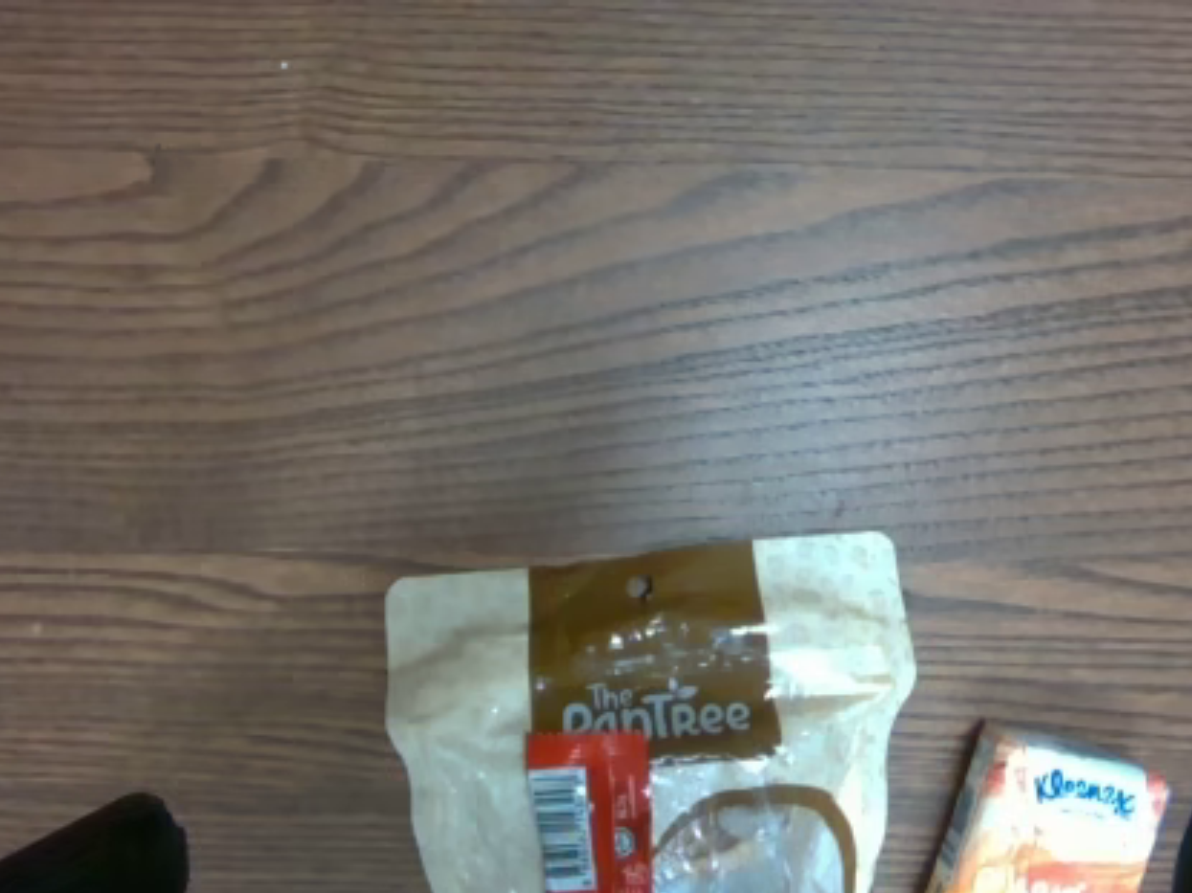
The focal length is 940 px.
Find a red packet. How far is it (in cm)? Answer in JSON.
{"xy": [587, 770], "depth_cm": 25.3}
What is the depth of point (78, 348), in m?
0.283
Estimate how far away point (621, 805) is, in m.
0.253
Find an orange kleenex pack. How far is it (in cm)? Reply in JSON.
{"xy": [1058, 808], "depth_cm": 26.4}
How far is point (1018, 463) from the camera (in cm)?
29.0
